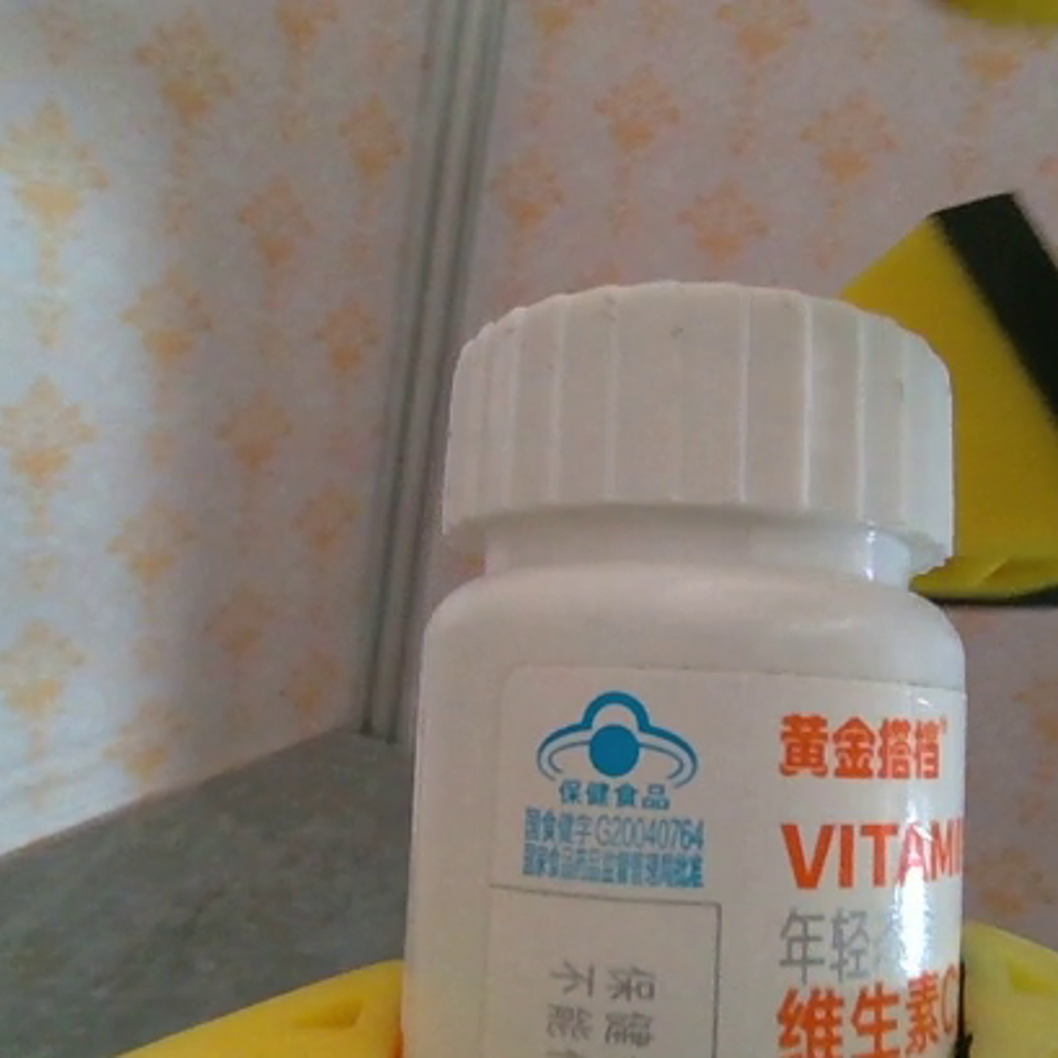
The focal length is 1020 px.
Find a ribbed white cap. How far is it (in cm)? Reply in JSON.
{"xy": [666, 391], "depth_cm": 6.8}
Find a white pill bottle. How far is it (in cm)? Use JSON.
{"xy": [684, 953], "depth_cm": 6.2}
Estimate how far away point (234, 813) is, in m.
0.620
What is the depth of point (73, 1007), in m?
0.442
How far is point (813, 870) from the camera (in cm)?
6.4
